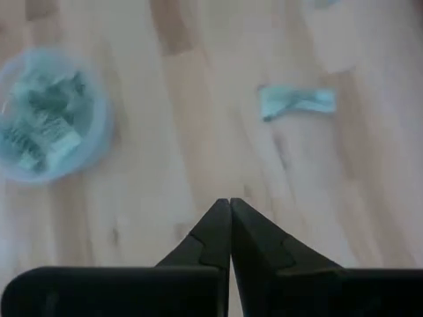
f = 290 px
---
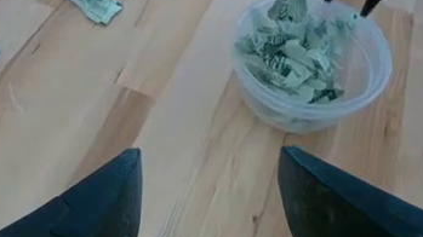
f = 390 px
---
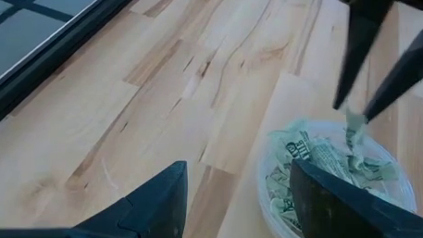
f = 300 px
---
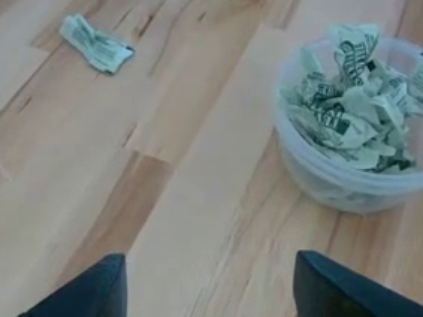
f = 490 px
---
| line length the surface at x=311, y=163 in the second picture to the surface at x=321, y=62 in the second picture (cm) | 16.9 |
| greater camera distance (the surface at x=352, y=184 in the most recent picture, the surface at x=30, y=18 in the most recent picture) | surface at x=30, y=18 in the most recent picture |
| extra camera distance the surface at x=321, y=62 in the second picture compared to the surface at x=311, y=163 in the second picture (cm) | 15.6 |
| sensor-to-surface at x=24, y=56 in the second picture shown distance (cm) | 31.4 |
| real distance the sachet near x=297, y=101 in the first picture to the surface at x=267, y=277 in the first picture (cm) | 19.3 |
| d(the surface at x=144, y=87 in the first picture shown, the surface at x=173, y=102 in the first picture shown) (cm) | 3.2 |
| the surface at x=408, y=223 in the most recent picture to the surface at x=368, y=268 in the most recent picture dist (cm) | 3.9 |
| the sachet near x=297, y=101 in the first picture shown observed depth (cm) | 23.3 |
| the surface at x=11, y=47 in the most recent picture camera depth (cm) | 35.9 |
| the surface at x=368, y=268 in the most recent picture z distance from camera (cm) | 26.2 |
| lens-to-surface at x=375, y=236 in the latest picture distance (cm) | 27.3 |
